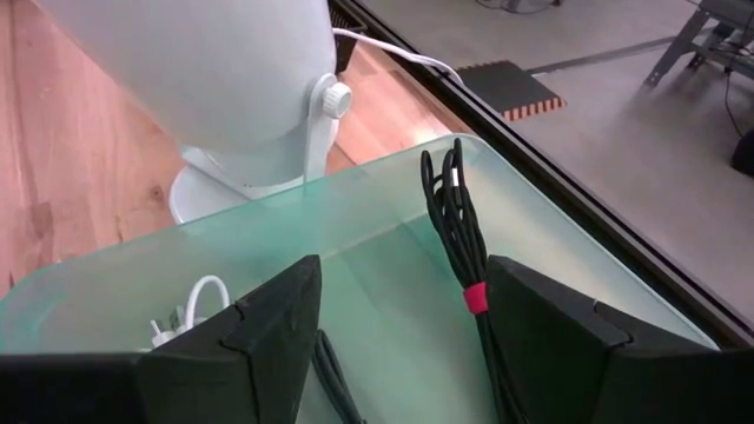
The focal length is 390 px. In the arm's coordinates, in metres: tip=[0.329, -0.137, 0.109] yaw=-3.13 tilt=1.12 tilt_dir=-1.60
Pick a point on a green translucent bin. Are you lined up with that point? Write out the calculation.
Green translucent bin: at (83, 306)
Where the gripper would land if it went straight down: (372, 405)
Offset right in the image ≈ -0.137 m
Offset up in the image ≈ 0.024 m
Image right, in the arm's axes = (cos(yaw), sin(yaw)) = (cos(-3.13), sin(-3.13)) = (-1.000, -0.012)
Image up, in the arm's axes = (-sin(yaw), cos(yaw)) = (0.012, -1.000)
Move = offset right · image right + offset up · image up = -0.137 · (-1.000, -0.012) + 0.024 · (0.012, -1.000) = (0.137, -0.022) m
Target = tip + move = (0.329, -0.137) + (0.137, -0.022) = (0.466, -0.159) m
Distance to move = √(0.137² + (-0.022)²) = 0.139 m
Lined up (within 0.02 m)? 0.139 ≥ 0.02, so no
